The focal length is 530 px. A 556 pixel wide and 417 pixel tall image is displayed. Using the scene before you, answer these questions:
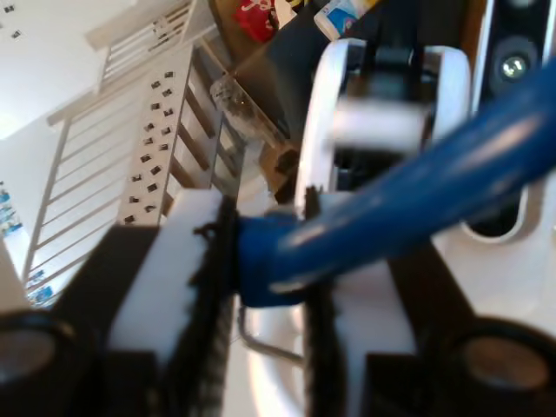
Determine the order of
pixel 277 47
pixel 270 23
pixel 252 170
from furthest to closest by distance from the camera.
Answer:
pixel 252 170, pixel 270 23, pixel 277 47

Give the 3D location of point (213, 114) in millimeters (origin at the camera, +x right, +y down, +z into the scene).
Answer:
(-644, -837, 4796)

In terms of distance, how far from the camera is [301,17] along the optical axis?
2.06 metres

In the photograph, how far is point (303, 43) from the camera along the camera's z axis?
206.2 centimetres

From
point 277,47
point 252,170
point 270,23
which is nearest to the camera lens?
point 277,47

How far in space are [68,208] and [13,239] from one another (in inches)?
19.65

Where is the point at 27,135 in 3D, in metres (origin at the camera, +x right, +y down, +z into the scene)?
(-2.256, -0.621, 4.684)

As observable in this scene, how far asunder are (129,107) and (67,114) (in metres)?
0.57

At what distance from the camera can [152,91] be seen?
430.7 cm

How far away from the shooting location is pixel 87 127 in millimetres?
4579

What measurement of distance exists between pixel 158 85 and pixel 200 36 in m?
0.52

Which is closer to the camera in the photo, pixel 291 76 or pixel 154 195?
pixel 291 76

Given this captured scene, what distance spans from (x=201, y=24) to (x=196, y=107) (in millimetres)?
728

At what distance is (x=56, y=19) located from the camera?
12.825 feet

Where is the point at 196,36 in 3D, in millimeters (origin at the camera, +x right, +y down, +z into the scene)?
(-700, -1365, 4254)

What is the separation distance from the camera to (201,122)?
4.82 meters

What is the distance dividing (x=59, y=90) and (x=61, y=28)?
704mm

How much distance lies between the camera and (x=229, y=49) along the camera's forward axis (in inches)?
161.36

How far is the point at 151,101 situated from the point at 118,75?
16.69 inches

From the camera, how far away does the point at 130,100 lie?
457.1 centimetres

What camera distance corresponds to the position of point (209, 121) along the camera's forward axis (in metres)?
4.86

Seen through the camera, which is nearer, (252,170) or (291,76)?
(291,76)

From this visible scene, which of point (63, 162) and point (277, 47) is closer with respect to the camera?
point (277, 47)
